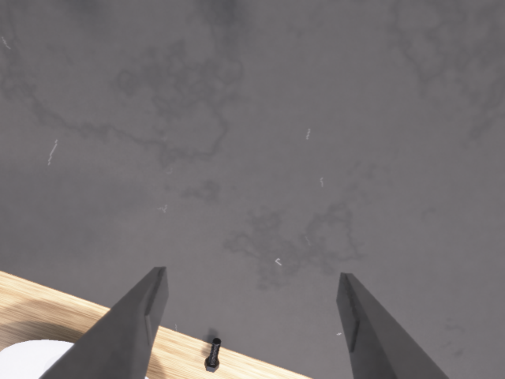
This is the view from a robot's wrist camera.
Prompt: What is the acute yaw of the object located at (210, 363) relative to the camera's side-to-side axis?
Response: About 79°.

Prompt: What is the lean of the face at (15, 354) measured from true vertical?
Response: About 62°.

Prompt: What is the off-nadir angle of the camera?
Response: About 29°.

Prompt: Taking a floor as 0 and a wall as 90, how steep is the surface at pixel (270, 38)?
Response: About 0°.

